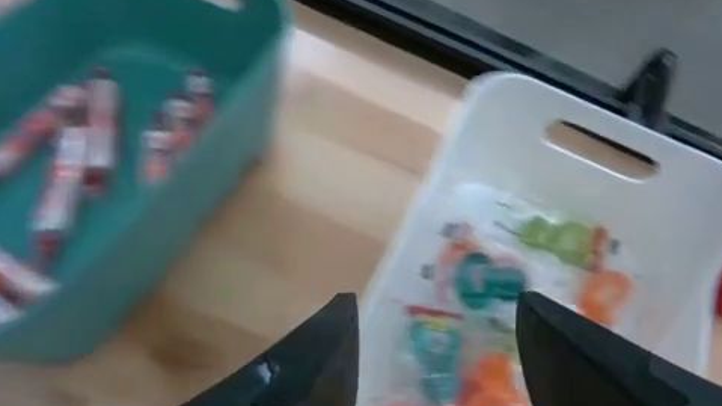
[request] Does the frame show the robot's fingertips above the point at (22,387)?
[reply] Yes.
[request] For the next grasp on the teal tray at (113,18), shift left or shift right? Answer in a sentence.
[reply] Aligning the TCP with the teal tray at (113,18) requires a shift to the left.
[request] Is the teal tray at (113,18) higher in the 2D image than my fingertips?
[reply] Yes.
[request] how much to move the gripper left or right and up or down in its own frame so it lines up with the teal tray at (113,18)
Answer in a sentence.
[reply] The in-plane displacement from the gripper axis to the teal tray at (113,18) amounts to 17.7 centimeters left and 7.3 centimeters up.
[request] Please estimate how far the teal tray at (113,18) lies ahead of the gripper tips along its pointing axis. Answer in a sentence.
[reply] In the gripper's forward direction, the gap from the tips to the teal tray at (113,18) measures 20.7 centimeters.
